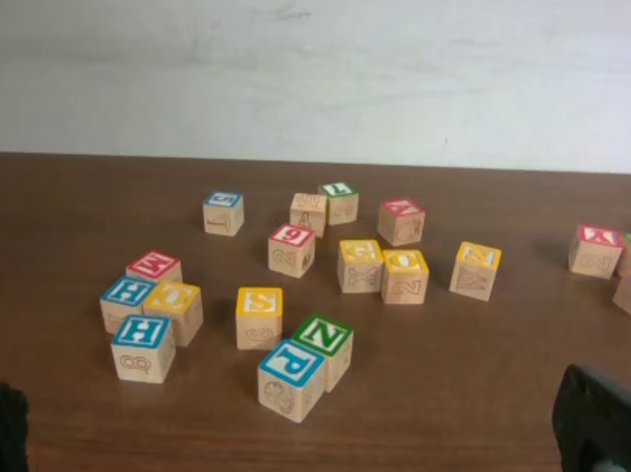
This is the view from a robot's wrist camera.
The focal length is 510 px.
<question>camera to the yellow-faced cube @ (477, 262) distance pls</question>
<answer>~38.5 centimeters</answer>
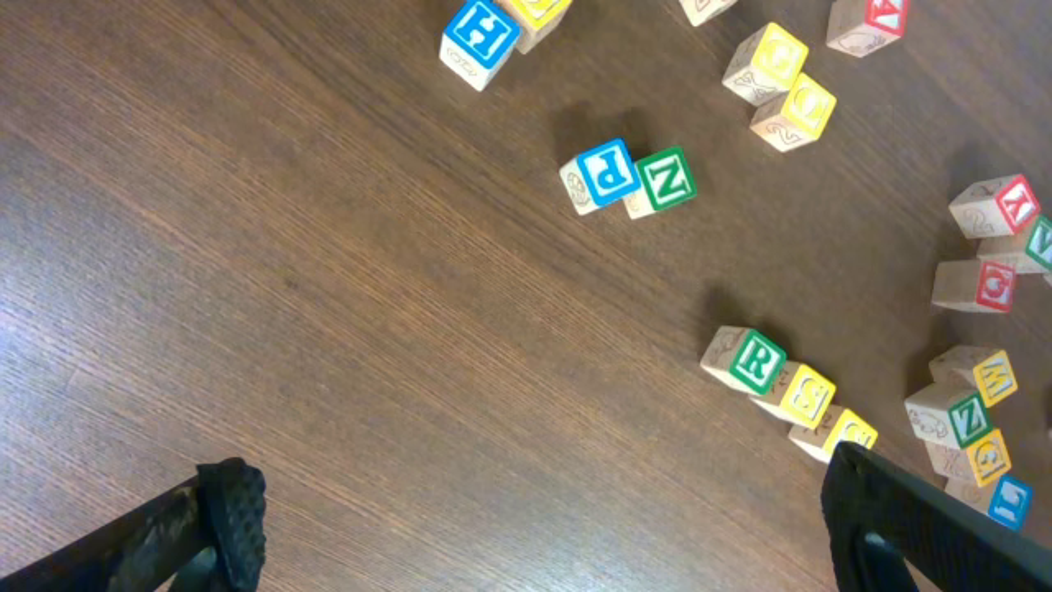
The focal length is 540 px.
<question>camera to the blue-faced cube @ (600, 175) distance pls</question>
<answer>~28.8 centimeters</answer>
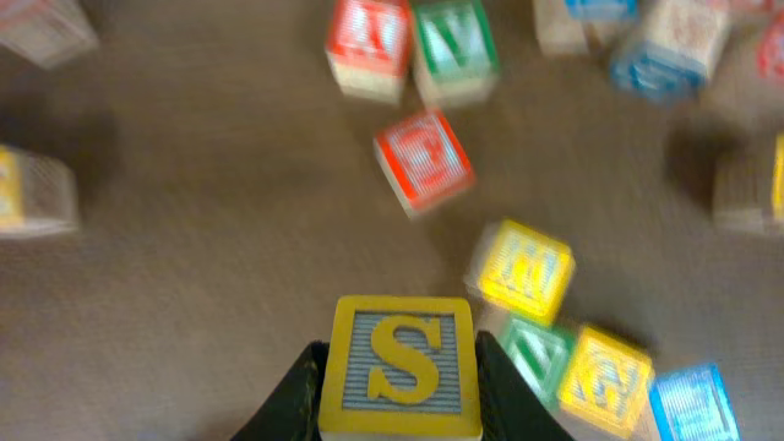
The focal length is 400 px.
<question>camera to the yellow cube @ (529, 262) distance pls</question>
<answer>~15.9 centimeters</answer>
